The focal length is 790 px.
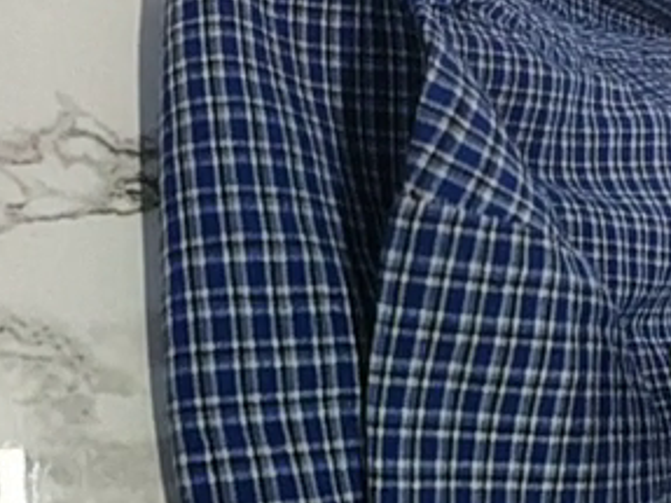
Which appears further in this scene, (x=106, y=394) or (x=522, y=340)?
(x=522, y=340)

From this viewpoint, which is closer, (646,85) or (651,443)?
(651,443)

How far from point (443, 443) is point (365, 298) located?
3.3cm

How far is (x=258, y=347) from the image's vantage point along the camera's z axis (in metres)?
0.139

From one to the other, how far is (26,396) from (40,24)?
0.264ft

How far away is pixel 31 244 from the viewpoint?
0.462 ft

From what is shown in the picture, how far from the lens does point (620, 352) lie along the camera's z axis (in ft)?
0.559

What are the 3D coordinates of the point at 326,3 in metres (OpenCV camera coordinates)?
(-0.003, -0.055, 0.171)

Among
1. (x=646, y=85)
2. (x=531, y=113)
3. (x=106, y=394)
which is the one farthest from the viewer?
(x=646, y=85)

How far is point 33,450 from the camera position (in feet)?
0.416

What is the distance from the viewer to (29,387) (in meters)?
0.130

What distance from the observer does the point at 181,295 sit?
0.138 meters

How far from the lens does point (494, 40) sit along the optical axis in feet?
0.649

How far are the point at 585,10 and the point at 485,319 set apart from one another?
15.7cm

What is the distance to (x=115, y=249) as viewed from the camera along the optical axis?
0.488 ft

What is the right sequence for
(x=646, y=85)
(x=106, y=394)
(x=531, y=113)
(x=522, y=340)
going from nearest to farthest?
(x=106, y=394) → (x=522, y=340) → (x=531, y=113) → (x=646, y=85)

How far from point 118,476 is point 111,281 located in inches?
1.43

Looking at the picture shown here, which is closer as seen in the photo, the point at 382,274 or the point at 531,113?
the point at 382,274

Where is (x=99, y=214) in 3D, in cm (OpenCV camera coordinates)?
(-4.6, -0.8, 15.0)

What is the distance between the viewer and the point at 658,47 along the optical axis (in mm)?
256

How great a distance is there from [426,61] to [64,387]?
0.097 metres

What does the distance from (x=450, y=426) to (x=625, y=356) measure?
0.170 ft

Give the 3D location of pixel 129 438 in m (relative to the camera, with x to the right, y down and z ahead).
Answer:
(-0.037, 0.032, 0.135)
